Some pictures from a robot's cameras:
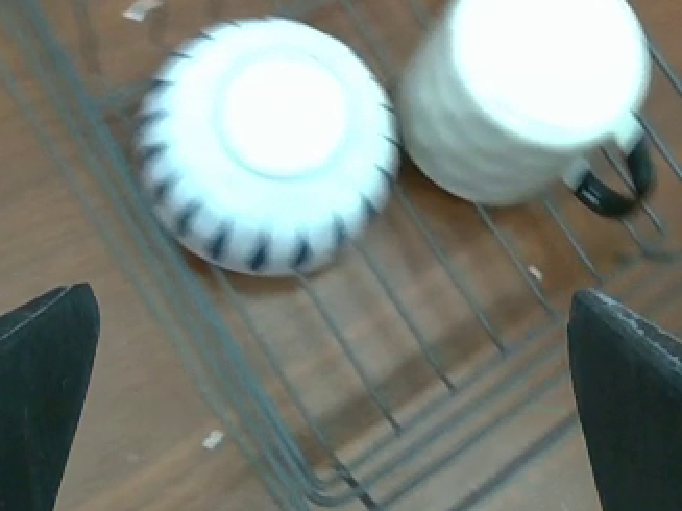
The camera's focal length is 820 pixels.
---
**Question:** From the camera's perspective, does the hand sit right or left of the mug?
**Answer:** Left

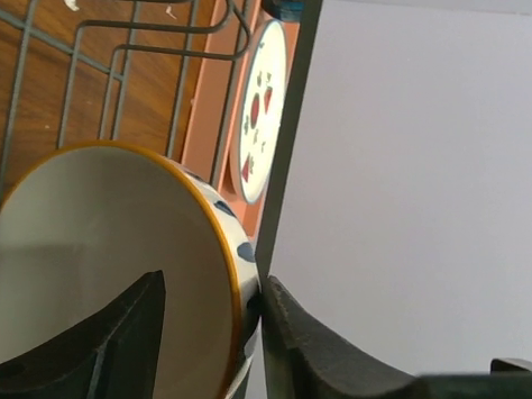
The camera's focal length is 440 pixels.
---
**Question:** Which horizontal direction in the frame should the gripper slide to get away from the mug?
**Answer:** Right

